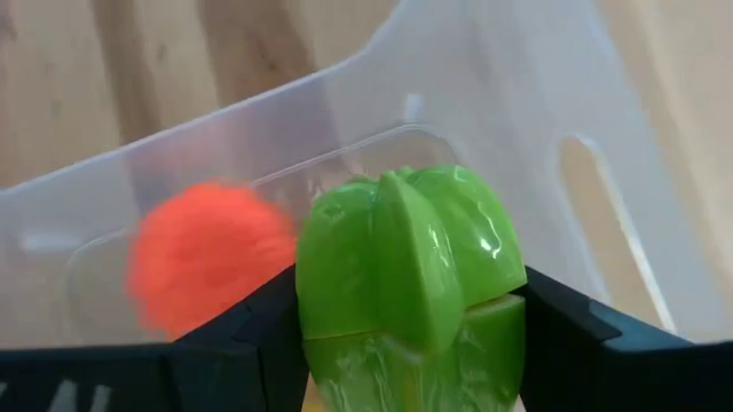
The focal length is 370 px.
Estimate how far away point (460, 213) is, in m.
0.078
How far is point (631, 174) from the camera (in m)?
0.151
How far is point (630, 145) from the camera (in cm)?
15.2
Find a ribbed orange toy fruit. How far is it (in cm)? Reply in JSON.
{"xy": [214, 240], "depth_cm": 14.0}
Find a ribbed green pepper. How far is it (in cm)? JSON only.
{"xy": [410, 267], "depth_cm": 7.2}
